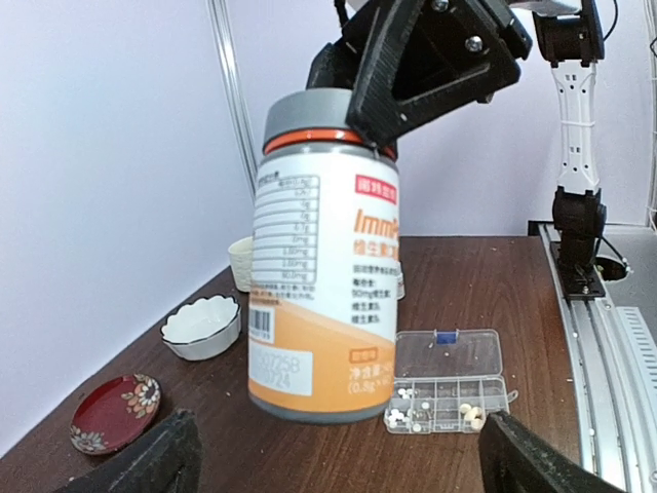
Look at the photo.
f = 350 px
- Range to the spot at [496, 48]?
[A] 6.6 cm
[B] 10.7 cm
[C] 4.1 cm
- [B]
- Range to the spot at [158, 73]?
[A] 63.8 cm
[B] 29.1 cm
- [A]
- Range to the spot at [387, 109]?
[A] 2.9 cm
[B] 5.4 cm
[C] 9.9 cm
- [C]
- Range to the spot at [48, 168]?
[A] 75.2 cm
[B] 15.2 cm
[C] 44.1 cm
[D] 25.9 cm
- [C]
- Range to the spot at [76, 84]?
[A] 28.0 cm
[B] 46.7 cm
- [B]
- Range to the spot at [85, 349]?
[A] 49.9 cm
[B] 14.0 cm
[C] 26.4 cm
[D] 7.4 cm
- [A]
